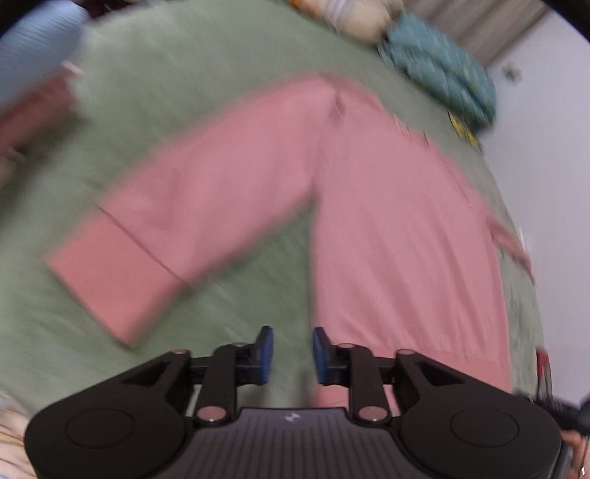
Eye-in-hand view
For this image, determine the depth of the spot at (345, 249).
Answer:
Around 27.5 cm.
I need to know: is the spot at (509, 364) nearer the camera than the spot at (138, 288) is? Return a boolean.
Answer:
False
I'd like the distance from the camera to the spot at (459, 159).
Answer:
I'd estimate 70.3 cm.
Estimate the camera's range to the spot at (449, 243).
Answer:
Depth: 38.3 cm.
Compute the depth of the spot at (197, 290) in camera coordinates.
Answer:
Around 19.1 cm.
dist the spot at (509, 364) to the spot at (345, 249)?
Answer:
Just about 38.2 cm.
